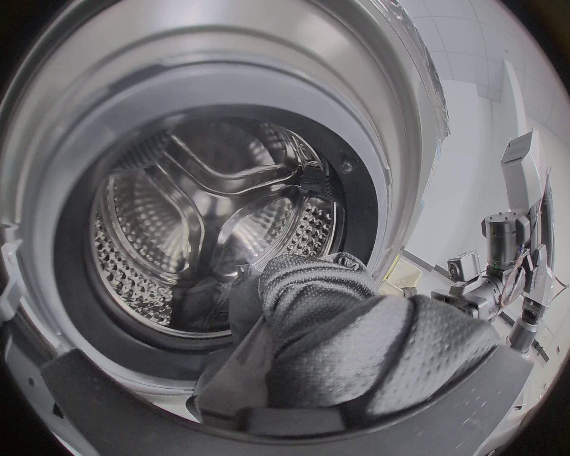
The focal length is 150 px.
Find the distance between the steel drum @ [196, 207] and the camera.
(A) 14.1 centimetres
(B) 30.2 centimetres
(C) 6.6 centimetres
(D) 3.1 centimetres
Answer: B
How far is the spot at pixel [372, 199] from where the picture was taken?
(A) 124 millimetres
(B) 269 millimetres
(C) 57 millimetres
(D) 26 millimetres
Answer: A
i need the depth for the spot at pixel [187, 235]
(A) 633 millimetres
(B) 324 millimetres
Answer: B
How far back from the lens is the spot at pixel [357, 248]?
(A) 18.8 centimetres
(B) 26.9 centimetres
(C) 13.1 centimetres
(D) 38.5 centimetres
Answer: A
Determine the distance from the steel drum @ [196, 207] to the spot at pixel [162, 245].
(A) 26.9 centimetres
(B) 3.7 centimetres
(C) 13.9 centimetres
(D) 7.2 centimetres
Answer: C
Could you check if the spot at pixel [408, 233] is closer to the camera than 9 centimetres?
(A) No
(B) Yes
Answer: A
